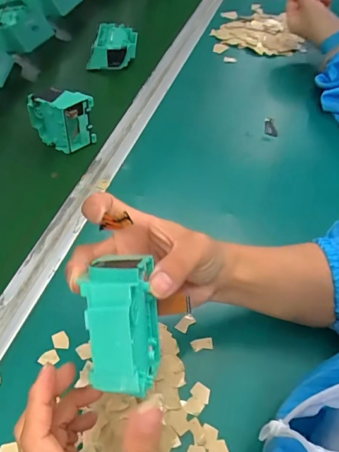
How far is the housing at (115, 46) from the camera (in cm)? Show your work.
Edge pixels: (91, 47), (136, 47)
Physical size ≈ 7.4 cm
Size in pixels = 136 - 91 = 45 px
Focal length ≈ 390 px
Depth = focal length · physical size / size in pixels = 390 · 7.4 / 45 = 64.1 cm
